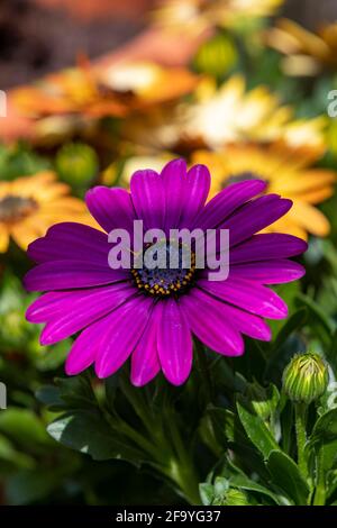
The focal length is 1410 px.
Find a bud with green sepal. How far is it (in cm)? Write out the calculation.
Location: (303, 394)
Opposite edges: (302, 475), (308, 352)
Size in pixels = sqrt((308 - 302)**2 + (475 - 352)**2) = 123 px
Actual size ~ 2.7 cm
Distance from the camera = focal length * actual size / size in pixels = 1410 * 2.7 / 123 = 31.0 cm
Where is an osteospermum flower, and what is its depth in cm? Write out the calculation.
Location: (162, 292)
Opposite edges: (27, 317), (301, 240)
Size in pixels = sqrt((301 - 27)**2 + (317 - 240)**2) = 285 px
Actual size ~ 6.3 cm
Distance from the camera = focal length * actual size / size in pixels = 1410 * 6.3 / 285 = 31.2 cm
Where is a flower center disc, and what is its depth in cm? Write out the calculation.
Location: (164, 269)
Opposite edges: (134, 280), (194, 257)
Size in pixels = sqrt((194 - 134)**2 + (280 - 257)**2) = 64 px
Actual size ~ 1.5 cm
Distance from the camera = focal length * actual size / size in pixels = 1410 * 1.5 / 64 = 33.0 cm
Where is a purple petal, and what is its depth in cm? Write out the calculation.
Location: (70, 275)
Opposite edges: (25, 278), (126, 273)
Size in pixels = sqrt((126 - 25)**2 + (278 - 273)**2) = 101 px
Actual size ~ 2.3 cm
Distance from the camera = focal length * actual size / size in pixels = 1410 * 2.3 / 101 = 32.1 cm
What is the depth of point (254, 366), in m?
0.345
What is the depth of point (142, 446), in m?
0.346
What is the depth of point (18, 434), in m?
0.433
